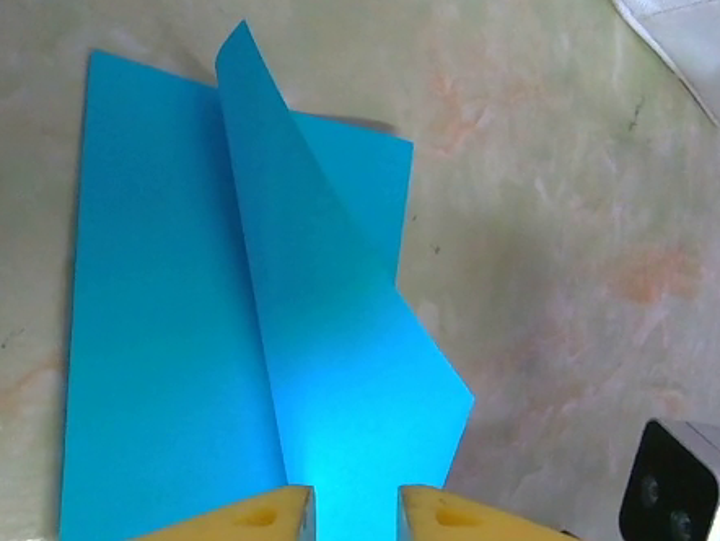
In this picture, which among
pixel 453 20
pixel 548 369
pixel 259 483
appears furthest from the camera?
pixel 548 369

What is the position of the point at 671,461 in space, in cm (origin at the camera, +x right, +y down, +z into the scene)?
(8.9, 5.5, 18.2)

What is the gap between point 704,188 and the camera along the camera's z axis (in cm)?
43.2

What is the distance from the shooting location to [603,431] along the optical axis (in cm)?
34.1

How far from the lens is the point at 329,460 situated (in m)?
0.155

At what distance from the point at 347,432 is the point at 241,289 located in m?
0.044

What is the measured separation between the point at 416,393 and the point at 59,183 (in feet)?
0.292

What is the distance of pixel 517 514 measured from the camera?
27.9cm

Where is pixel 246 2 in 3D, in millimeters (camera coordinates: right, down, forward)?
(-28, -65, 156)

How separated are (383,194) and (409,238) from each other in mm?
20

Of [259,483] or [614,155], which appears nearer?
[259,483]

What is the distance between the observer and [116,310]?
0.137m

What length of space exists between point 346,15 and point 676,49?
234 mm

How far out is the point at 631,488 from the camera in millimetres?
201

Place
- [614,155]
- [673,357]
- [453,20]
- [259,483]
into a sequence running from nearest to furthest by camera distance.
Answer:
[259,483], [453,20], [614,155], [673,357]

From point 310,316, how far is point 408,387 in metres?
0.028

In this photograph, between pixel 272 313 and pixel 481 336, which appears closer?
pixel 272 313

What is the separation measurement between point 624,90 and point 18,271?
0.296 metres

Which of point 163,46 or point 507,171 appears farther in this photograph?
point 507,171

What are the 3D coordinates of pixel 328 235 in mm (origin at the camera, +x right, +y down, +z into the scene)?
(-7, -7, 137)

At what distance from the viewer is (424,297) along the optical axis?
8.56 inches

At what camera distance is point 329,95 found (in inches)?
7.01

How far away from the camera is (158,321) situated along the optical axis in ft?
0.474
